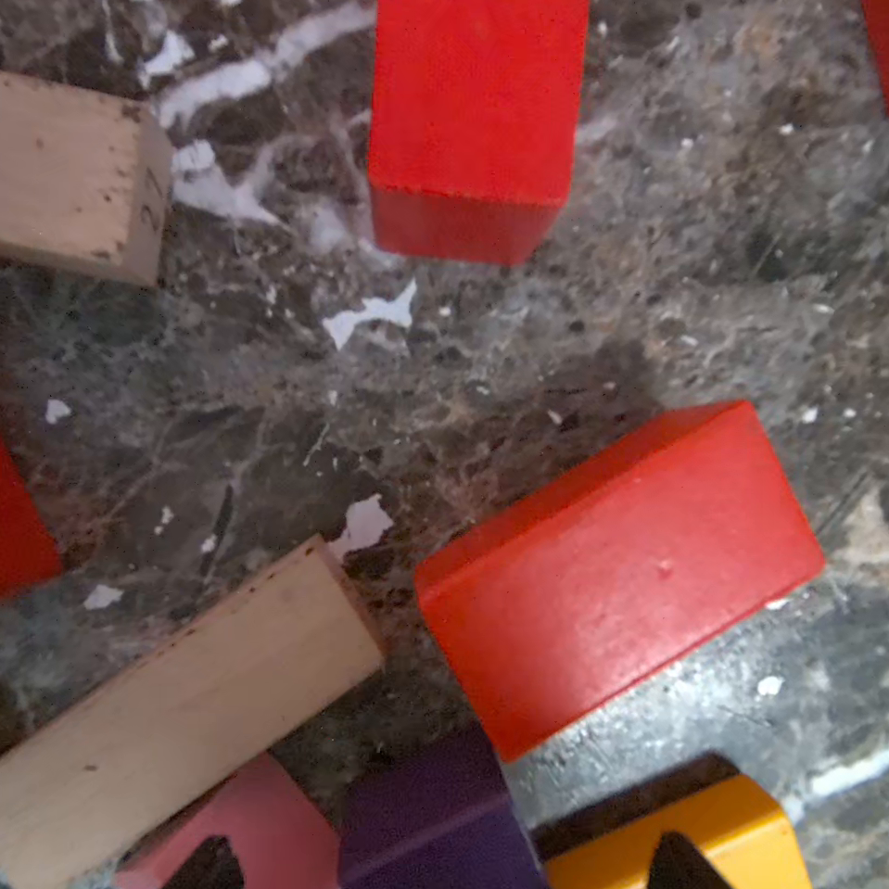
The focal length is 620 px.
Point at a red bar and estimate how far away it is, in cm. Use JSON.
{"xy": [612, 570], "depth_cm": 9.6}
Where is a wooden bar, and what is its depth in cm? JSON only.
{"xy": [171, 715], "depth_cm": 10.8}
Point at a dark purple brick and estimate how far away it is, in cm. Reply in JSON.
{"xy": [444, 887], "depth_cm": 9.7}
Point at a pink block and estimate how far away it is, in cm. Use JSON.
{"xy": [272, 858], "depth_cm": 11.5}
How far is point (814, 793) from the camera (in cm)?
13.4
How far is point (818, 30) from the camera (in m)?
0.121
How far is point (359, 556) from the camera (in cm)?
12.3
